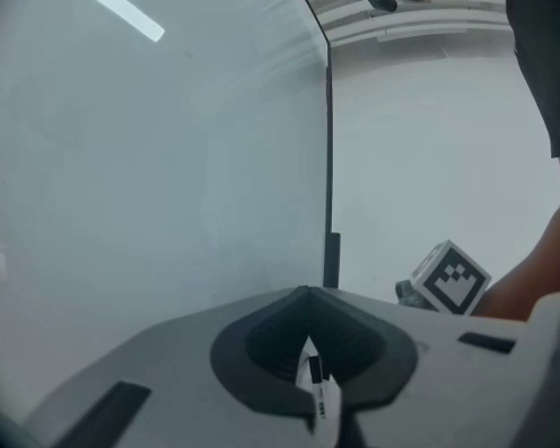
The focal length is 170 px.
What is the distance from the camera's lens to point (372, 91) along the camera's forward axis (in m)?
0.969

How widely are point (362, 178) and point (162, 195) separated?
107.1cm

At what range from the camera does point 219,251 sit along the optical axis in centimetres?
12.5

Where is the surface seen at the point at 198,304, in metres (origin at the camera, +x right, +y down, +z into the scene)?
(-0.056, 0.055, 0.110)

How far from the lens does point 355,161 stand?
0.995 metres

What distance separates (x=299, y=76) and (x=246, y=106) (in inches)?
6.22

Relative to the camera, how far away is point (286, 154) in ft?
0.622

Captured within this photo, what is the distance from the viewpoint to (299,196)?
0.708 feet

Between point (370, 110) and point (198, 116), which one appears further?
point (370, 110)

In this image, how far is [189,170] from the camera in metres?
0.103

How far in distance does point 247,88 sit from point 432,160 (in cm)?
108.9

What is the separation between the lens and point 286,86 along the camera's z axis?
0.183m

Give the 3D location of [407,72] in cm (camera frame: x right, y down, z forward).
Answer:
(96.3, -118.5, 79.0)

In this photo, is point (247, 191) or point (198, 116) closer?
point (198, 116)

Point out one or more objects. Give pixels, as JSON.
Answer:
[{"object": "thin white whiteboard marker", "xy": [321, 402]}]

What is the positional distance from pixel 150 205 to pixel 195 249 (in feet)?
0.128

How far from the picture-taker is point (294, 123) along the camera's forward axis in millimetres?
200

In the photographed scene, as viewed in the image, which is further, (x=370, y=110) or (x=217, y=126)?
(x=370, y=110)
